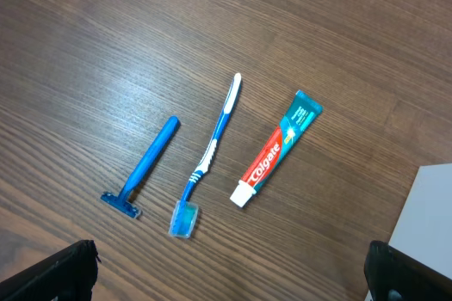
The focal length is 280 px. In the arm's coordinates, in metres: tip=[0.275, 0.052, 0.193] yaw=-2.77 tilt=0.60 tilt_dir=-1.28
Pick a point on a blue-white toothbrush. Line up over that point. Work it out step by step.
Blue-white toothbrush: at (185, 211)
Where the gripper would land: (220, 213)
Gap right in the image ≈ -0.036 m
Gap up in the image ≈ 0.002 m
Image right, in the arm's axes = (cos(yaw), sin(yaw)) = (cos(-2.77), sin(-2.77)) = (-0.932, -0.363)
Image up, in the arm's axes = (-sin(yaw), cos(yaw)) = (0.363, -0.932)
Move = gap right × image right + gap up × image up = -0.036 × (-0.932, -0.363) + 0.002 × (0.363, -0.932) = (0.034, 0.011) m
Target = tip + move = (0.275, 0.052) + (0.034, 0.011) = (0.309, 0.063) m
Length of the move = √(0.034² + 0.011²) = 0.036 m
Lined up to begin with (within 0.02 m)? 0.036 ≥ 0.02, so no
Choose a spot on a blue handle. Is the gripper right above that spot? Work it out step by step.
Blue handle: at (166, 132)
Where the gripper would land: (220, 213)
Gap right in the image ≈ -0.058 m
Gap up in the image ≈ 0.084 m
Image right, in the arm's axes = (cos(yaw), sin(yaw)) = (cos(-2.77), sin(-2.77)) = (-0.932, -0.363)
Image up, in the arm's axes = (-sin(yaw), cos(yaw)) = (0.363, -0.932)
Move = gap right × image right + gap up × image up = -0.058 × (-0.932, -0.363) + 0.084 × (0.363, -0.932) = (0.085, -0.057) m
Target = tip + move = (0.275, 0.052) + (0.085, -0.057) = (0.360, -0.005) m
Length of the move = √(0.085² + (-0.057)²) = 0.102 m
Lined up (within 0.02 m)? 0.102 ≥ 0.02, so no
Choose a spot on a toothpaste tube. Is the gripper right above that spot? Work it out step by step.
Toothpaste tube: at (304, 111)
Where the gripper would land: (220, 213)
Gap right in the image ≈ 0.091 m
Gap up in the image ≈ 0.112 m
Image right, in the arm's axes = (cos(yaw), sin(yaw)) = (cos(-2.77), sin(-2.77)) = (-0.932, -0.363)
Image up, in the arm's axes = (-sin(yaw), cos(yaw)) = (0.363, -0.932)
Move = gap right × image right + gap up × image up = 0.091 × (-0.932, -0.363) + 0.112 × (0.363, -0.932) = (-0.044, -0.137) m
Target = tip + move = (0.275, 0.052) + (-0.044, -0.137) = (0.231, -0.085) m
Length of the move = √((-0.044)² + (-0.137)²) = 0.144 m
Lined up (within 0.02 m)? 0.144 ≥ 0.02, so no
